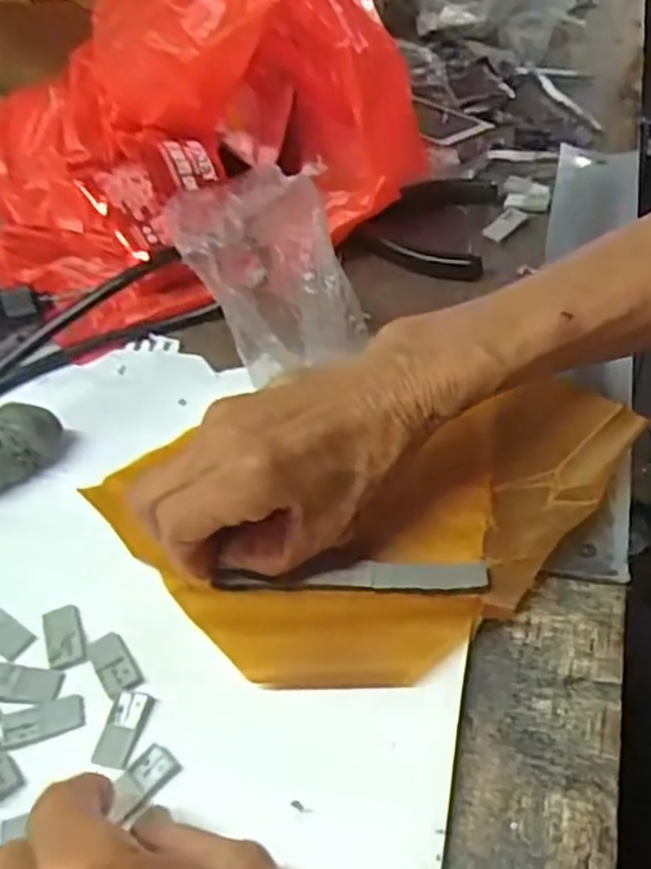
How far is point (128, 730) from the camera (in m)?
0.290
